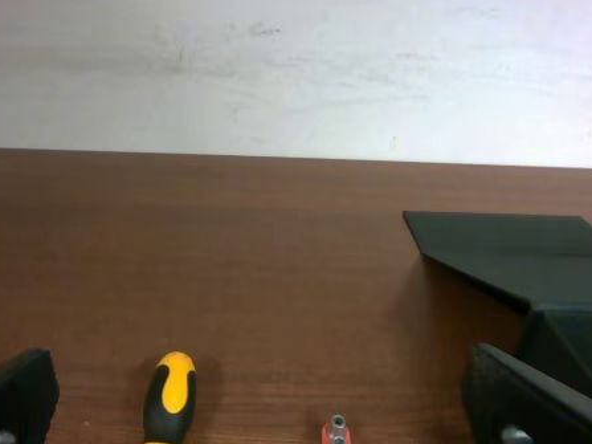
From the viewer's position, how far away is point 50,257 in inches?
15.54

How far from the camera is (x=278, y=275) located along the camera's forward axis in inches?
15.58

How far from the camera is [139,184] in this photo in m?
0.532

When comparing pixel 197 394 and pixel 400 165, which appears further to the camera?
pixel 400 165

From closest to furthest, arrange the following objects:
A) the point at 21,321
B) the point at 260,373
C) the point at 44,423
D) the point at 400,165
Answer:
the point at 44,423 → the point at 260,373 → the point at 21,321 → the point at 400,165

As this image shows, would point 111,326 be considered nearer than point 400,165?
Yes

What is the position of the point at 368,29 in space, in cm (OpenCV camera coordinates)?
(9.0, -24.1, 54.3)

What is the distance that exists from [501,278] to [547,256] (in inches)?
4.79

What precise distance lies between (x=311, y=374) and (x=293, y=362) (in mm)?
16

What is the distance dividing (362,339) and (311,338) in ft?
0.126

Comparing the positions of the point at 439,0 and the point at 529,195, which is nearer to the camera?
the point at 439,0

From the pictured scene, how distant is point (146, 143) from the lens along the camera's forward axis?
60.9 cm

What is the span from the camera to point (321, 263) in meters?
0.416

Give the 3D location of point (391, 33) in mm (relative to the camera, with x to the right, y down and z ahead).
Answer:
(119, -236, 546)

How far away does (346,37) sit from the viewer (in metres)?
0.546

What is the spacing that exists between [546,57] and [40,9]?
0.649 metres

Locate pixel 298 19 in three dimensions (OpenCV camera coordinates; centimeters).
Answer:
(0.3, -25.3, 53.4)

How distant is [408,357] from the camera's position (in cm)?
32.4

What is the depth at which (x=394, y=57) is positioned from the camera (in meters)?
0.561

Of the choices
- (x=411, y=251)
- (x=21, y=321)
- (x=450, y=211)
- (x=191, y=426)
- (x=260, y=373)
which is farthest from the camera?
(x=450, y=211)

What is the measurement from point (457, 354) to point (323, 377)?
10.5 cm

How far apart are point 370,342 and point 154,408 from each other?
16.7 cm

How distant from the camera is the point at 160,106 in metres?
0.582
